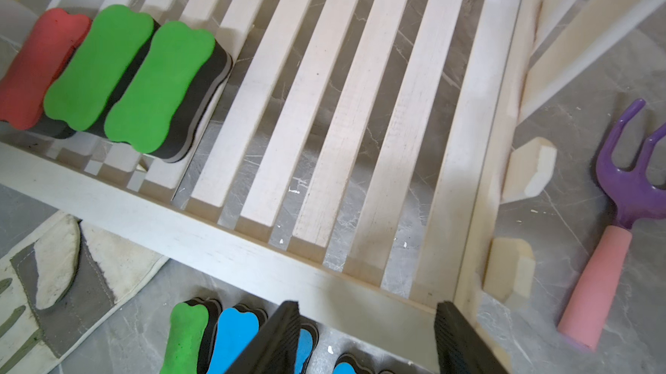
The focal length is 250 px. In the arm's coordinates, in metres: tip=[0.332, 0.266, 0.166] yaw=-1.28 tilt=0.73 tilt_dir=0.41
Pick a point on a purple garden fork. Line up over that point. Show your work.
Purple garden fork: pixel (635, 193)
Going straight down, the gripper lands at: (368, 305)
Gap right in the image ~ 0.236 m
Gap up in the image ~ 0.068 m
Image right, in the arm's axes = (cos(yaw), sin(yaw)) = (cos(-1.28), sin(-1.28)) = (0.287, -0.958)
Image up, in the arm's axes = (-sin(yaw), cos(yaw)) = (0.958, 0.287)
Move = gap right * image right + gap up * image up = 0.236 * (0.287, -0.958) + 0.068 * (0.958, 0.287) = (0.133, -0.207) m
Target = tip + move = (0.332, 0.266) + (0.133, -0.207) = (0.465, 0.059) m
Length of the move = sqrt(0.133**2 + (-0.207)**2) = 0.246 m
Lined up before the move (within 0.02 m)? 0.246 >= 0.02, so no
